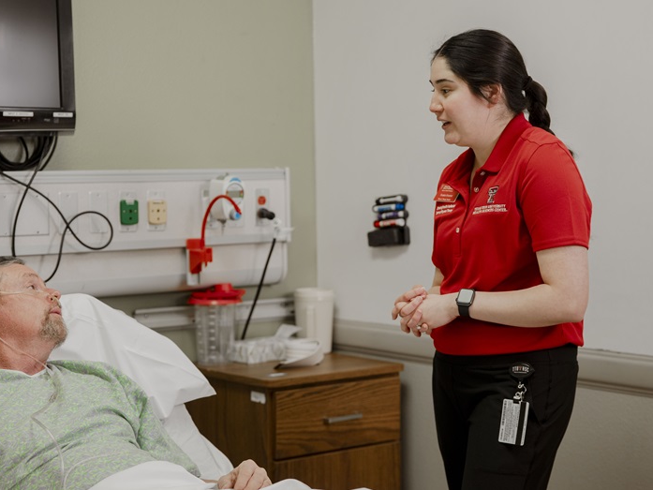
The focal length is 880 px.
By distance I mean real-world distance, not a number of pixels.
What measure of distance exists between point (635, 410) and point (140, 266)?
1558 mm

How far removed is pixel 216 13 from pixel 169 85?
12.9 inches

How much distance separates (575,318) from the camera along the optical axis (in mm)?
1724

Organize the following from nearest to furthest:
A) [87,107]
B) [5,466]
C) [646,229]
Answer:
[5,466] < [646,229] < [87,107]

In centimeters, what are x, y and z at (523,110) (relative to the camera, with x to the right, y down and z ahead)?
(43, -29, 192)

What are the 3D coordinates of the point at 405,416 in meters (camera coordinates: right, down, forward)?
(0.27, 0.59, 3.05)

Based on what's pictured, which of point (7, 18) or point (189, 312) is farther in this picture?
point (189, 312)

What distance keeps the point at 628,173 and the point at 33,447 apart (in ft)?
5.36

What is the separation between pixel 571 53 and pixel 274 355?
1.36 m

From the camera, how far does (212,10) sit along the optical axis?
3.11 meters

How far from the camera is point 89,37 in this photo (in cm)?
285

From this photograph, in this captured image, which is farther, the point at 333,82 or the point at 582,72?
the point at 333,82

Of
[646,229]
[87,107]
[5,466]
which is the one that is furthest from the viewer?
[87,107]

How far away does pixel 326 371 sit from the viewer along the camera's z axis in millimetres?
2777

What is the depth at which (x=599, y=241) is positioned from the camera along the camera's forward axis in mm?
2440

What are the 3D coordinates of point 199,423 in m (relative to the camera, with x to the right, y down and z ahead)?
(-0.43, 0.60, 2.97)

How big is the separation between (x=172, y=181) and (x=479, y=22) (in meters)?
1.11

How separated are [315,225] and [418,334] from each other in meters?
1.54

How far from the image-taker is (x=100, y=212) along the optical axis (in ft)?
9.12

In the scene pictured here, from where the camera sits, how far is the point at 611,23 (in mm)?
2391

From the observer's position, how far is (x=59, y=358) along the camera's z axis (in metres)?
2.25

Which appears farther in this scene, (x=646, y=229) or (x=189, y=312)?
(x=189, y=312)

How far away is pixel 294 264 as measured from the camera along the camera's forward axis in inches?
132
